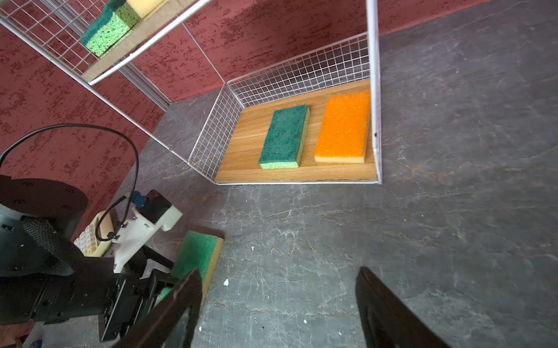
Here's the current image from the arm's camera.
**Question:** In a frame centered on the orange sponge at [343, 133] with image x pointing right, is the x coordinate of the light green sponge at [119, 17] positive or negative?
**Answer:** negative

**Question:** In a photo editor, should I drag the orange sponge at [343, 133] right or left to bring it horizontally closer to the light green sponge at [119, 17]?
**Answer:** left

